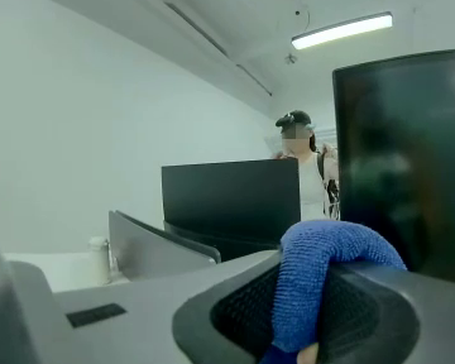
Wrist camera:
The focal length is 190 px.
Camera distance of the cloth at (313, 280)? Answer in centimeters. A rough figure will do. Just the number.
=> 8
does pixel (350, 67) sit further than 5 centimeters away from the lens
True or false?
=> True
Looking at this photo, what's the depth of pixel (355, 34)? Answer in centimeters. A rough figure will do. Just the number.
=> 175
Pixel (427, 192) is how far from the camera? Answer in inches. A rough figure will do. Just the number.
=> 2
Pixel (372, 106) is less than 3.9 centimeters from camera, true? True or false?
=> False
